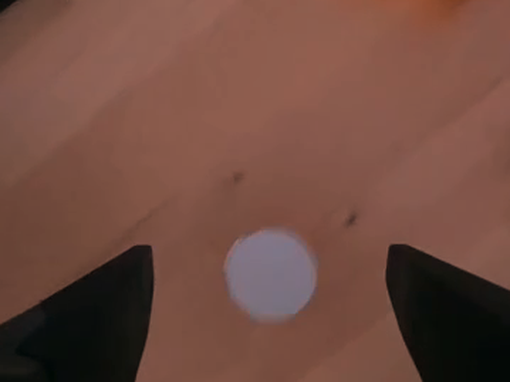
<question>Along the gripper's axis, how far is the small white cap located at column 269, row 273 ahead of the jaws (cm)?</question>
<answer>2.0</answer>
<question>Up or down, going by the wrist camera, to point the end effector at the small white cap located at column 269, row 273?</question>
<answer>down</answer>
